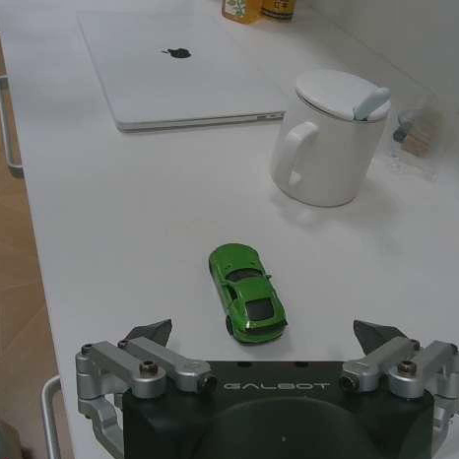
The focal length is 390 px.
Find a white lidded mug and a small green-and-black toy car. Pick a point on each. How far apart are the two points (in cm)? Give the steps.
White lidded mug: at (329, 139), depth ≈ 31.4 cm
Small green-and-black toy car: at (246, 293), depth ≈ 25.6 cm
Gap across the image ≈ 13.5 cm
Depth gap = 31.4 - 25.6 = 5.8 cm
Straight-line distance = √(gap across the image² + depth gap²) = √(13.5² + 5.8²) = 14.7 cm
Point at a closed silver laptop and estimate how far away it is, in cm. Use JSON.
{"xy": [184, 69], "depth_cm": 48.5}
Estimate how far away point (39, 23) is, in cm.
53.3
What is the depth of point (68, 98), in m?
0.418
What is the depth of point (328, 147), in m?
0.319
